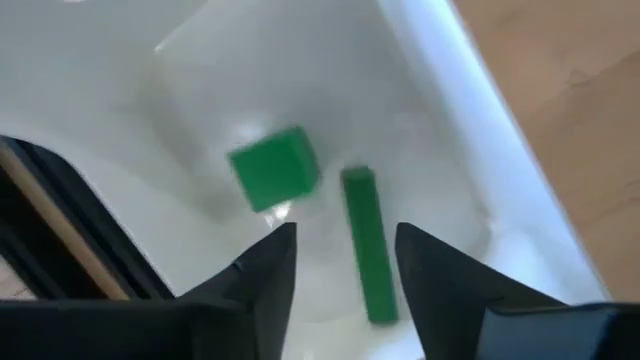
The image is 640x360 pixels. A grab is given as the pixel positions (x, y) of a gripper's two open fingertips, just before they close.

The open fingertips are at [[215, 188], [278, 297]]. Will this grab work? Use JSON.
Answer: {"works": false, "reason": "misses"}

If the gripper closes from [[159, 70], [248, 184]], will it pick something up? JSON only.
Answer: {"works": false, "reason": "finger_hits_object"}

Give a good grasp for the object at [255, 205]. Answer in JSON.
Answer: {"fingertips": [[237, 183], [332, 143]]}

